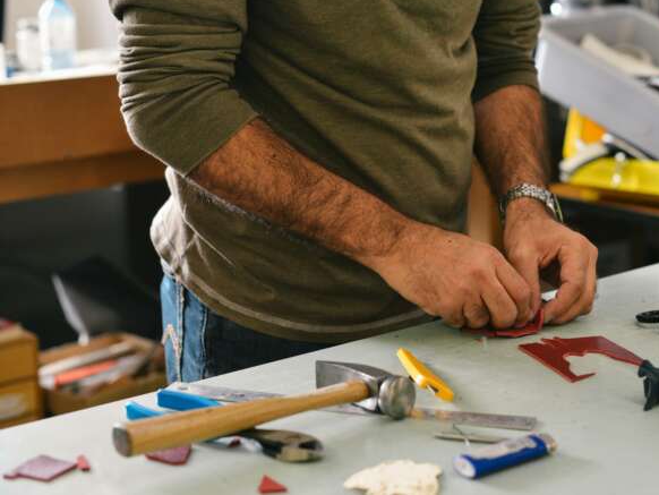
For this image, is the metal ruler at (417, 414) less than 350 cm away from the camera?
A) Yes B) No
A
